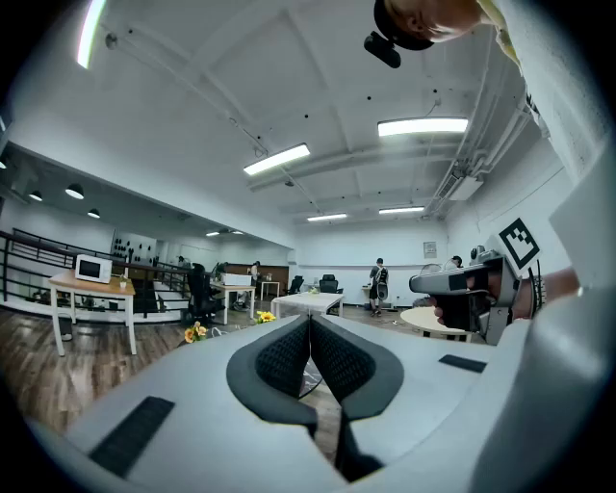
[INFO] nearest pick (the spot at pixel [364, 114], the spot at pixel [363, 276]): The spot at pixel [364, 114]
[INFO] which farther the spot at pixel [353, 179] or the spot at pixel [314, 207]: The spot at pixel [314, 207]
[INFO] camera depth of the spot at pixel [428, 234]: 4.17 metres
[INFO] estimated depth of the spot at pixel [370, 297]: 4.17 metres
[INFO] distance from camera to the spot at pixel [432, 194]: 3.41 metres
